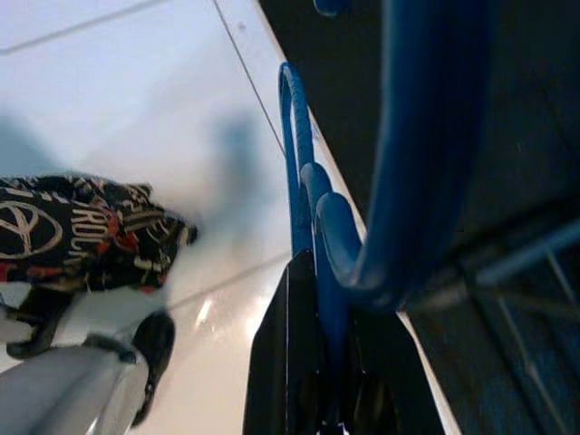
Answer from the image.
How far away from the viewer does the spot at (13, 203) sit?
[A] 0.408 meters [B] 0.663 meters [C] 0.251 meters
A
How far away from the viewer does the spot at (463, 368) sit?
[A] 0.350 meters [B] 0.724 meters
B
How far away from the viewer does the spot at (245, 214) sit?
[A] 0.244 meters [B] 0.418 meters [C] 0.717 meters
C
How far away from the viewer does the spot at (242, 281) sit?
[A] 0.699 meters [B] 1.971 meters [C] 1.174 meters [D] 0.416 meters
A
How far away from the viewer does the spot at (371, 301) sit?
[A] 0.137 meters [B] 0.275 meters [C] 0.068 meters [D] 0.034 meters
C
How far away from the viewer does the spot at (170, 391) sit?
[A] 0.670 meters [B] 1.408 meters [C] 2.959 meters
A
